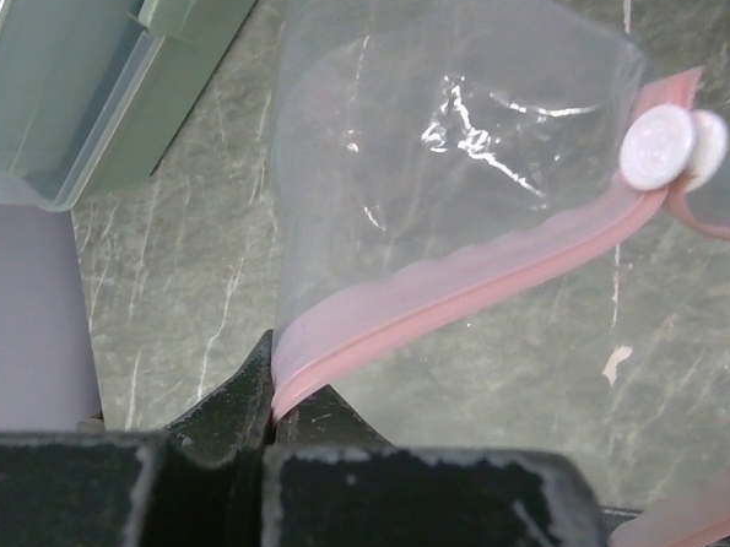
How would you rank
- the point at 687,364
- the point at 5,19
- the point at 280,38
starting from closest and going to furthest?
1. the point at 5,19
2. the point at 687,364
3. the point at 280,38

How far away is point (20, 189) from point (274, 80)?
0.22 metres

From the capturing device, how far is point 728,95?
1.189ft

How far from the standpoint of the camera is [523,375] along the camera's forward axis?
1.424 ft

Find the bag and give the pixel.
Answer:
(428, 166)

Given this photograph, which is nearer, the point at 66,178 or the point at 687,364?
the point at 66,178

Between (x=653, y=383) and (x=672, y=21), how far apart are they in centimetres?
24.8

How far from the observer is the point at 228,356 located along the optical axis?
1.662ft

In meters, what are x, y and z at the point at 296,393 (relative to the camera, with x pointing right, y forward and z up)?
(-0.013, 0.096, -0.022)

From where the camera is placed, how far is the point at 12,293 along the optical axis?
49.5cm

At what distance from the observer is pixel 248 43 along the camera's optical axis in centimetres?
43.9

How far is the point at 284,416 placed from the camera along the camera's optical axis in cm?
8.8

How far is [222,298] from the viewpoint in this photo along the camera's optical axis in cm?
49.5

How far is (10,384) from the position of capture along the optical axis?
1.630 ft

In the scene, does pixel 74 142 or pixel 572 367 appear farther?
pixel 572 367

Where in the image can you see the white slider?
(659, 147)

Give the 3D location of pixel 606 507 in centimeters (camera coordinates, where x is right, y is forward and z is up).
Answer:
(19.1, 43.7, -18.6)

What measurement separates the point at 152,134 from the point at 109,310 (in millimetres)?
214

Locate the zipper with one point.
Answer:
[476, 269]

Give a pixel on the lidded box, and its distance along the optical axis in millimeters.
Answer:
[11, 92], 299 millimeters

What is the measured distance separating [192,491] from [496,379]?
1.386 feet
